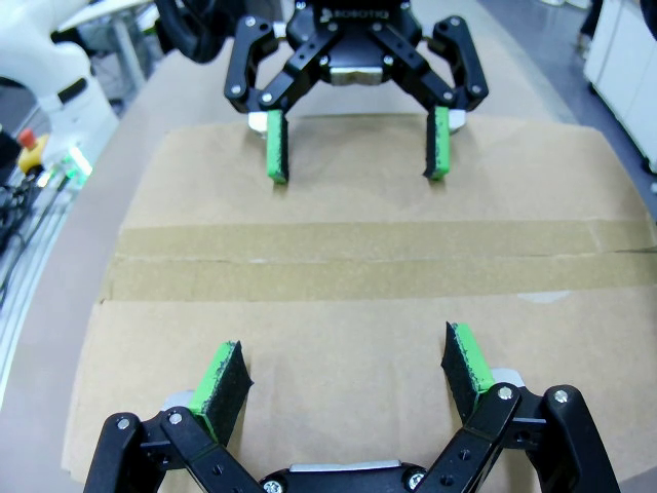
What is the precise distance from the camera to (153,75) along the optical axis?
544 mm

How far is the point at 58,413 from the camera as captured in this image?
0.771 feet

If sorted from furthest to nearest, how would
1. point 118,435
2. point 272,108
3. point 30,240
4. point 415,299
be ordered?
1. point 30,240
2. point 272,108
3. point 415,299
4. point 118,435

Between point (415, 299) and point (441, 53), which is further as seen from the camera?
point (441, 53)

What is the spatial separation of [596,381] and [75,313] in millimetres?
394

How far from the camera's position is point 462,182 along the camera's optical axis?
0.215 meters

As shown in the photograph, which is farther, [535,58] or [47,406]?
[535,58]

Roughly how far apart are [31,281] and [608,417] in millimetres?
702

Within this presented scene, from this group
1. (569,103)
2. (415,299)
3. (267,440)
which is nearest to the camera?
(267,440)

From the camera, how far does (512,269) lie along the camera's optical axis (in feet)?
0.580

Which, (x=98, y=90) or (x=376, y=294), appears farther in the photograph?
(x=98, y=90)

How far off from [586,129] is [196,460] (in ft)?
1.042

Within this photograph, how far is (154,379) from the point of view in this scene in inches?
6.32

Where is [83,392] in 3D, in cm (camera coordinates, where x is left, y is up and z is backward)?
(12.8, -7.2, -15.5)

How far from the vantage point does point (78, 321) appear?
0.285 m

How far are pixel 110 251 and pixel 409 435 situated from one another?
326 mm

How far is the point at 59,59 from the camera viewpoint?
1.352 feet

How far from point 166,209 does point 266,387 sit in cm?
14.2

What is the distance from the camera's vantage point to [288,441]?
13.7 centimetres

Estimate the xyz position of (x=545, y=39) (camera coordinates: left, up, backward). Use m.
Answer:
(-1.667, 1.651, -2.194)

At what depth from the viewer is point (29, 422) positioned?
22.8 centimetres

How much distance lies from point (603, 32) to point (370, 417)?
2497 millimetres

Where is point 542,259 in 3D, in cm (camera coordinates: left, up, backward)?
(-11.4, -0.3, -17.7)
